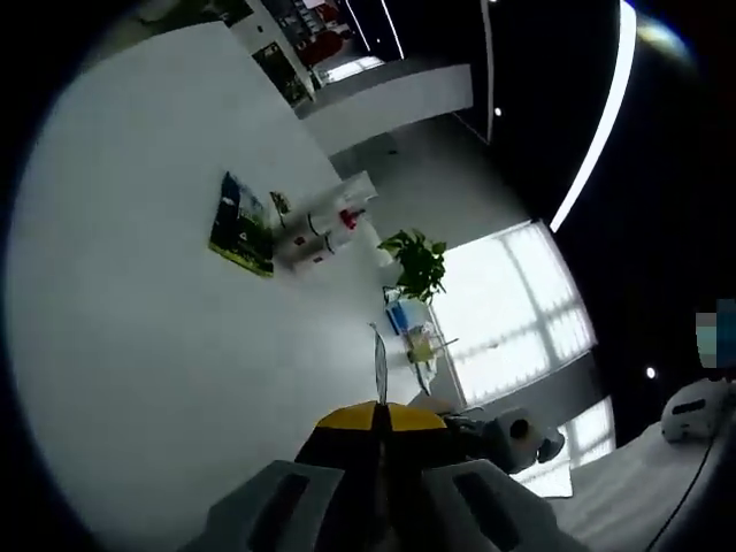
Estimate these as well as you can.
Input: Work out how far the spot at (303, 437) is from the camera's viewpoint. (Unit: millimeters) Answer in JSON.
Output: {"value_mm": 249}
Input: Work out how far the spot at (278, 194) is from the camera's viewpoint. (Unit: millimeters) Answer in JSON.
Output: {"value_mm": 438}
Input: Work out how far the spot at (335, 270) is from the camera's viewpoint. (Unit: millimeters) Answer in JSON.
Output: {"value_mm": 612}
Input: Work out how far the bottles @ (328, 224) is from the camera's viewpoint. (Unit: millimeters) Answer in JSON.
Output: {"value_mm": 352}
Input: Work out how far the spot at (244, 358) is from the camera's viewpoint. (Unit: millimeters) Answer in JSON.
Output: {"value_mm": 220}
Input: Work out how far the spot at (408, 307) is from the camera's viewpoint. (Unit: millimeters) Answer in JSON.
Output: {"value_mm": 1051}
